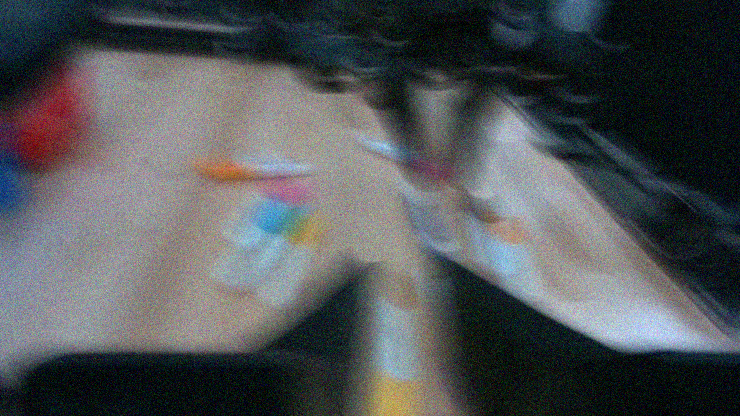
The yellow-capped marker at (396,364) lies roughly 11 centimeters from the fingertips.
